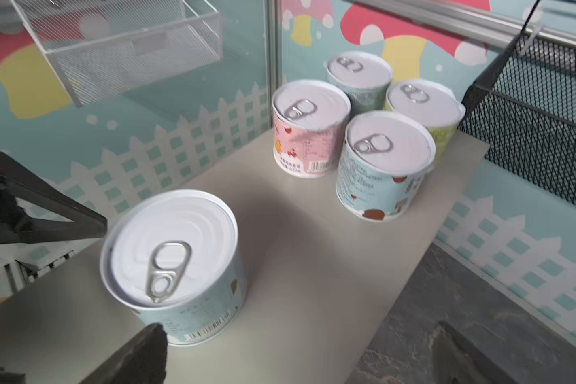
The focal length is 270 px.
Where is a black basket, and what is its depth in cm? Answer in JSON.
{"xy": [564, 90], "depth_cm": 37.7}
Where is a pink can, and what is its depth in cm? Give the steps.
Location: (311, 105)
Opposite edges: (311, 79), (311, 177)
Size in pixels = 177 - 79 = 98 px
True size ~ 9.5 cm
Distance = focal length * true size / size in pixels = 270 * 9.5 / 98 = 26.2 cm
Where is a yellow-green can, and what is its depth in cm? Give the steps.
Location: (424, 100)
Opposite edges: (401, 81), (451, 136)
Size in pixels = sqrt((451 - 401)**2 + (136 - 81)**2) = 74 px
True size ~ 7.6 cm
Distance = focal length * true size / size in pixels = 270 * 7.6 / 74 = 27.7 cm
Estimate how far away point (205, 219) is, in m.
0.174
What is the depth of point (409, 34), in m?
0.513
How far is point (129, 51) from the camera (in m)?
0.392
